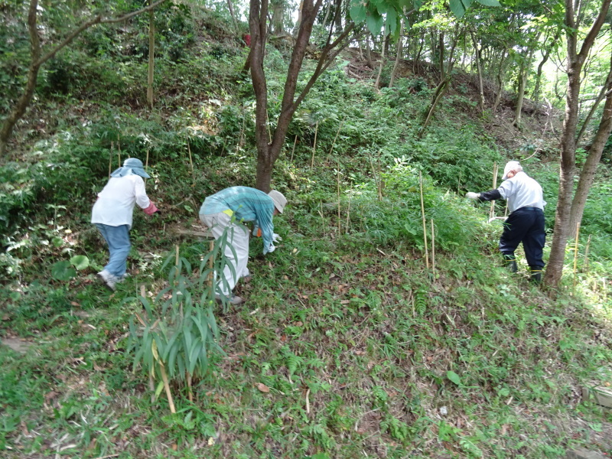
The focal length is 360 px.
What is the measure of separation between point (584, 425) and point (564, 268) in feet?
7.61

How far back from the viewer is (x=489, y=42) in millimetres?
11625

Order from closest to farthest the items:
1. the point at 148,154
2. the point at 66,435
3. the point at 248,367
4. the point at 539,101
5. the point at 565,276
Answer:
the point at 66,435 < the point at 248,367 < the point at 565,276 < the point at 148,154 < the point at 539,101

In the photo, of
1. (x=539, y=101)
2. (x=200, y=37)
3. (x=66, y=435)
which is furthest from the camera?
(x=539, y=101)

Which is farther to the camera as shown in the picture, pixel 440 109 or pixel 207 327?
pixel 440 109

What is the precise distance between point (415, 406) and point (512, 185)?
128 inches

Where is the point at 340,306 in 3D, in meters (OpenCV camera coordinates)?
(0.38, 0.85, 3.98)

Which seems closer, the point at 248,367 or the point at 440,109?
the point at 248,367

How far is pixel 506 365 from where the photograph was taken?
12.2 ft

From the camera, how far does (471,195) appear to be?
16.1 ft

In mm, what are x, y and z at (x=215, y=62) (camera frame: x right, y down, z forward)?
(-2193, -4044, 8734)

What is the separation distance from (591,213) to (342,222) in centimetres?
514

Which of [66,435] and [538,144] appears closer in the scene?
[66,435]

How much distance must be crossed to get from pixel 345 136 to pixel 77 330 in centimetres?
626

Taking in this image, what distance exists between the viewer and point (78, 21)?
6781 mm

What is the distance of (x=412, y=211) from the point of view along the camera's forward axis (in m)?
5.20

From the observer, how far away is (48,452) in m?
2.43

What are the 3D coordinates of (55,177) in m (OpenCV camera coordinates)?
(-3.25, -0.68, 4.68)

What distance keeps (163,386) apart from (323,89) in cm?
881

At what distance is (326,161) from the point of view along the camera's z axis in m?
7.29

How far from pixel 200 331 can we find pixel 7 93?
21.1ft

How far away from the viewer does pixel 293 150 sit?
22.9ft

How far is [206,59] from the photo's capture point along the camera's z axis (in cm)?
863
